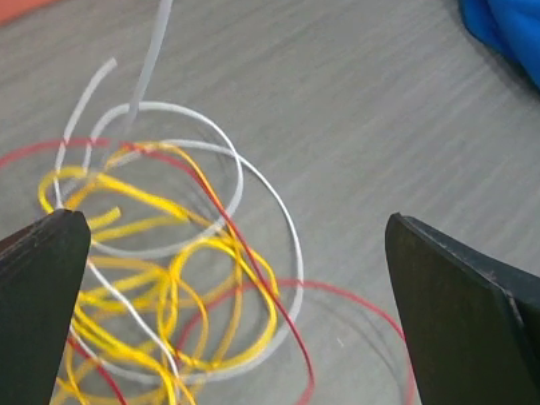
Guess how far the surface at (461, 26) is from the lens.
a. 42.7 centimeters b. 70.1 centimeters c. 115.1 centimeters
a.

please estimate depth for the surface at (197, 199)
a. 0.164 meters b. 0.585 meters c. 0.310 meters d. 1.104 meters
c.

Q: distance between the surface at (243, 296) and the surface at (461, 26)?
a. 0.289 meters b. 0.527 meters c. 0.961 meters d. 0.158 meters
a.

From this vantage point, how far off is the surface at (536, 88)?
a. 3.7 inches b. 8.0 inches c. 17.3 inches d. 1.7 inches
c.

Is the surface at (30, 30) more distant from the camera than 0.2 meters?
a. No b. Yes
b.

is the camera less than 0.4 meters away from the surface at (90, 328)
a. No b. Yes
b.

